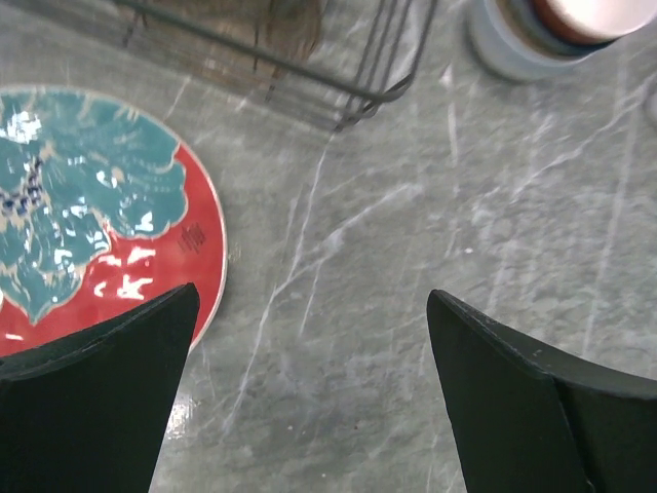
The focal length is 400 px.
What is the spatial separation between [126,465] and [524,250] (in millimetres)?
357

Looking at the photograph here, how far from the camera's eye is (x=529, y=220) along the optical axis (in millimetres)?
372

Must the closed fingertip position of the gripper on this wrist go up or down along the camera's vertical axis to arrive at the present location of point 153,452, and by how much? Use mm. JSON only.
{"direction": "down", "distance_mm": 41}

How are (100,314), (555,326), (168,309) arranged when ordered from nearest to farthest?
(168,309)
(100,314)
(555,326)

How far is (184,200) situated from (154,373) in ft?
0.602

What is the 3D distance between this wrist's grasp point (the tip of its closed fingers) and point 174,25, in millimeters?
165

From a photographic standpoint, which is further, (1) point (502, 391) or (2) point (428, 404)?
(2) point (428, 404)

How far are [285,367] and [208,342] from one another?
0.060m

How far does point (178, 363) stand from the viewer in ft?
0.432

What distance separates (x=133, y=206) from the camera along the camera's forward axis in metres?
0.275

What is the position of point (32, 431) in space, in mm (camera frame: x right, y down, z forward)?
(-50, 31, 68)

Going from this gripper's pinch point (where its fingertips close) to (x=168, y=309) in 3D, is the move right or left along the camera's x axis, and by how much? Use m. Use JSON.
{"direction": "left", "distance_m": 0.043}

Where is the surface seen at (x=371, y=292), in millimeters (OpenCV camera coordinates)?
(36, 35, 328)

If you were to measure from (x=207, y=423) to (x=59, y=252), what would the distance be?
156 mm

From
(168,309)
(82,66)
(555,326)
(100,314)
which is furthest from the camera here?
(555,326)

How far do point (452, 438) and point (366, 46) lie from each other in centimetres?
34.4

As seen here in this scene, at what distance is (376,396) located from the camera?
0.318m

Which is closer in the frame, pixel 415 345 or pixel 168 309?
pixel 168 309

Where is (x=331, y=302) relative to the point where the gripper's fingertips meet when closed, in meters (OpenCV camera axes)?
(0.009, 0.025, 0.170)

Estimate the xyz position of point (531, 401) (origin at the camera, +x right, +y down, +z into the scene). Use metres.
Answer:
(0.037, 0.028, 0.073)

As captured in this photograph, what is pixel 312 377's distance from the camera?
30.9cm

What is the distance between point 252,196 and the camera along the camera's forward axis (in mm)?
316

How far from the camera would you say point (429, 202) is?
351 mm

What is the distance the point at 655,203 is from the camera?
1.344 ft

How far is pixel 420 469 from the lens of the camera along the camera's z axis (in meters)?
0.318

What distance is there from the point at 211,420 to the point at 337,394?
0.094 meters

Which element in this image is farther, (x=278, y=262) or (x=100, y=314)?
(x=278, y=262)
